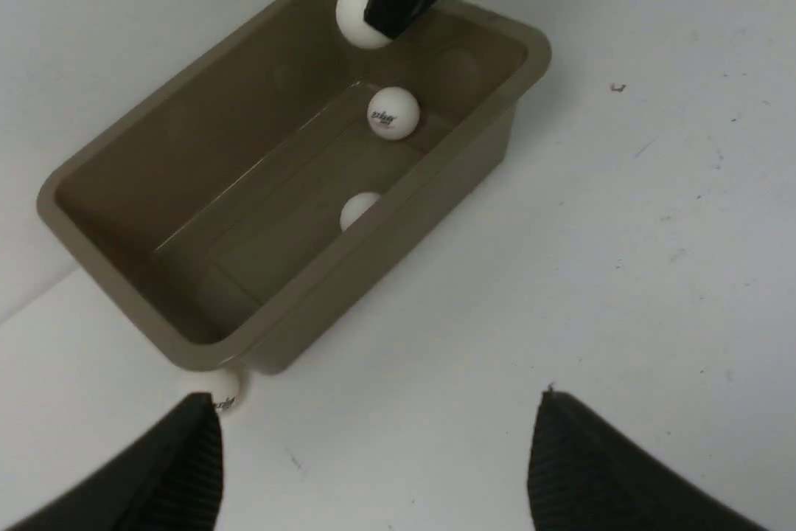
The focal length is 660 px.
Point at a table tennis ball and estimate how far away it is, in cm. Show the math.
Location: (392, 105)
Edge pixels: (367, 113), (419, 113)
Size in the image = 419 - 367 = 52 px
Actual size ≈ 4.0 cm
Distance = focal length × actual size / size in the image = 660 × 4.0 / 52 = 50.8 cm
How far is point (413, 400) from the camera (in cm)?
40.3
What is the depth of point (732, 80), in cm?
50.7
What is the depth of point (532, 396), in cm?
38.9
